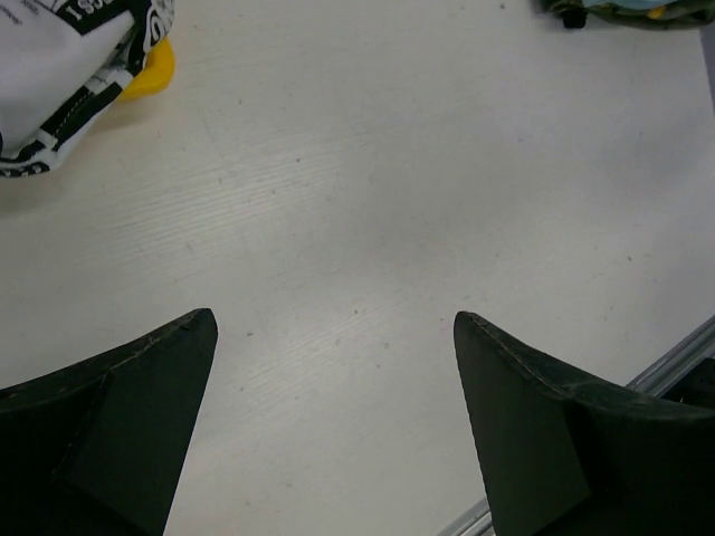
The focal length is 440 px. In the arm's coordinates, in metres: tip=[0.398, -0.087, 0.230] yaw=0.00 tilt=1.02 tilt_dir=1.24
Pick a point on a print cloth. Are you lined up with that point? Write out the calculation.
Print cloth: at (63, 68)
Where the gripper would land, going straight down: (214, 306)
Error right in the image ≈ -0.092 m
Error up in the image ≈ 0.115 m
Image right, in the arm's axes = (cos(yaw), sin(yaw)) = (cos(0.00), sin(0.00)) = (1.000, 0.000)
Image up, in the arm's axes = (-sin(yaw), cos(yaw)) = (0.000, 1.000)
Move = error right × image right + error up × image up = -0.092 × (1.000, 0.000) + 0.115 × (0.000, 1.000) = (-0.092, 0.115) m
Target = tip + move = (0.398, -0.087) + (-0.092, 0.115) = (0.306, 0.028) m
Distance to move = √((-0.092)² + 0.115²) = 0.147 m
Lined up (within 0.02 m)? 0.147 ≥ 0.02, so no
